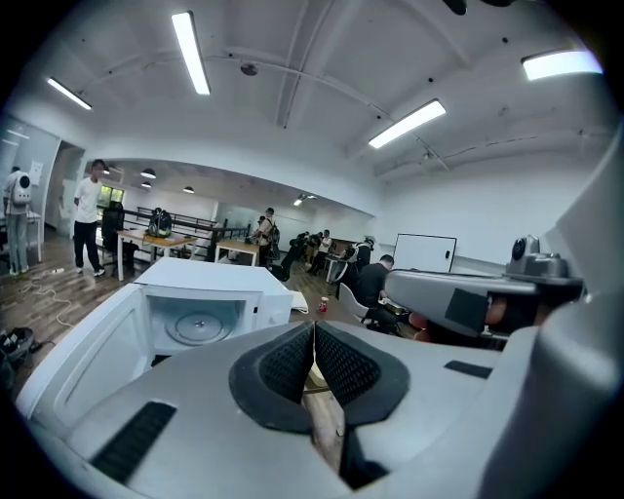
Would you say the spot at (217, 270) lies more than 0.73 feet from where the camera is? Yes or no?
Yes

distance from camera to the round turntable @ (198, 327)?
1.3 feet

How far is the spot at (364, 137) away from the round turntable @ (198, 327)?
11.2 feet

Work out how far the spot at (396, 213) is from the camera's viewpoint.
9.9 feet

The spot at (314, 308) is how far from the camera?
3.1 feet

